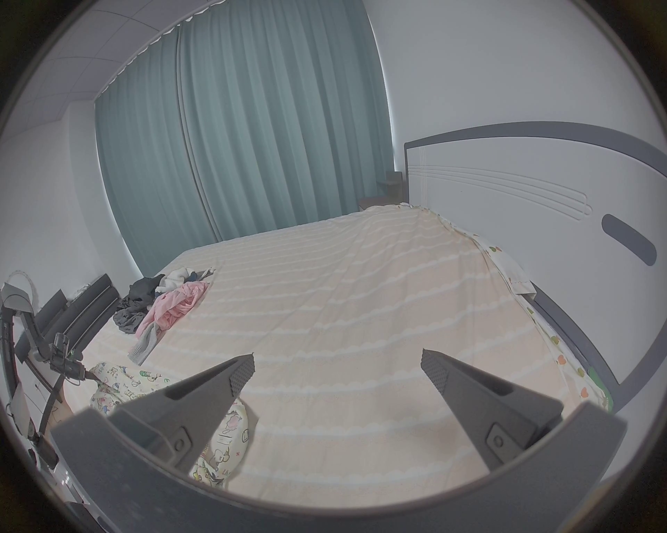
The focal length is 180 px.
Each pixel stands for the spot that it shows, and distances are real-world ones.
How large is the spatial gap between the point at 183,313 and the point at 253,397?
50.0cm

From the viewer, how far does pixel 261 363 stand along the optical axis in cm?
36.3

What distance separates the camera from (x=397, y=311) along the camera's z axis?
0.374m

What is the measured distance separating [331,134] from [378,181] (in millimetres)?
572

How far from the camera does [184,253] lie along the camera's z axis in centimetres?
132.7

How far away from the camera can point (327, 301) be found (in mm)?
501

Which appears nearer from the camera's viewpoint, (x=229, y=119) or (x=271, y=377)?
(x=271, y=377)

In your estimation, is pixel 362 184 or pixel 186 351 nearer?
pixel 186 351

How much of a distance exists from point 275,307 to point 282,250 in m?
0.462

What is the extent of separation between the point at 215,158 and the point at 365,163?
1317 mm

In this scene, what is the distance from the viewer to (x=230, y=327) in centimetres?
47.7

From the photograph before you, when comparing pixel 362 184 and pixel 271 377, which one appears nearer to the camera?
pixel 271 377

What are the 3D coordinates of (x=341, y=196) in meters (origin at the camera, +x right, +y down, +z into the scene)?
(0.079, -0.624, 1.556)

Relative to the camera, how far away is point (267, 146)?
1251mm

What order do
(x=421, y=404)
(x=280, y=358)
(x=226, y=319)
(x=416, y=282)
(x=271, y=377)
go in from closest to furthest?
(x=421, y=404), (x=271, y=377), (x=280, y=358), (x=416, y=282), (x=226, y=319)

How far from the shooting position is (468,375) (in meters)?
0.053

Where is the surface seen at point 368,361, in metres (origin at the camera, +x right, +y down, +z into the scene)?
(0.069, 0.181, 0.317)

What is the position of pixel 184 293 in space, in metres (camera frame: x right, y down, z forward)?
(-0.584, 0.108, 0.579)

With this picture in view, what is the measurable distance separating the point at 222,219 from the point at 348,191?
1.211 m

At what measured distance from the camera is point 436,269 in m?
0.405

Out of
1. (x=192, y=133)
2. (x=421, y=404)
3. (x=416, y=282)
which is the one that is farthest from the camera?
(x=192, y=133)

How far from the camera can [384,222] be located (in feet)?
2.411

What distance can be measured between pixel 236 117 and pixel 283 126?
16.23 inches
